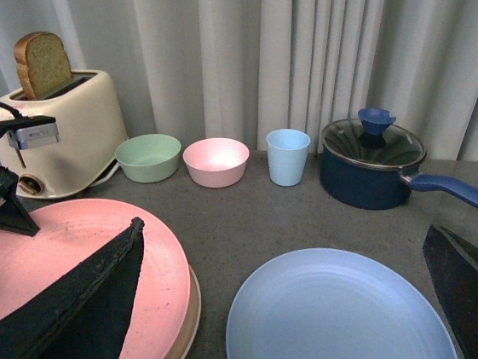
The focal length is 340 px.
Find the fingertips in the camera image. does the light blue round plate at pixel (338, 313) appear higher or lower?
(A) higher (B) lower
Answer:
B
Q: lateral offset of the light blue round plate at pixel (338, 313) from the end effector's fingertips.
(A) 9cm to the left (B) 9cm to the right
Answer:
B
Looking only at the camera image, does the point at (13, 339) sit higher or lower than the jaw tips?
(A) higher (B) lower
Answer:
B
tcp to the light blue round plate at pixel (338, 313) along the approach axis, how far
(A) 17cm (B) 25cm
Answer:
A
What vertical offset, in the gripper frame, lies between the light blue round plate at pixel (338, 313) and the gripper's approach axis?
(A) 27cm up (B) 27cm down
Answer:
B
